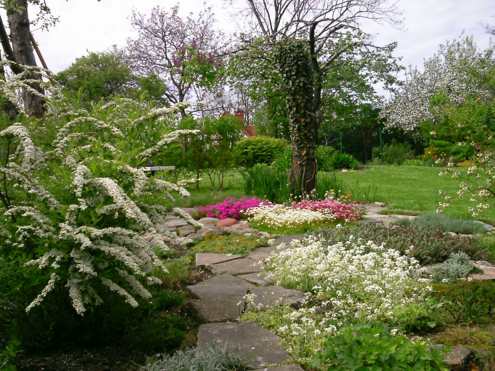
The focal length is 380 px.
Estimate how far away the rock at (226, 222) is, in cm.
602.7
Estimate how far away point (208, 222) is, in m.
6.37
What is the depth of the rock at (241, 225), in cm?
591.4
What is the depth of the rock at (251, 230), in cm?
564.5
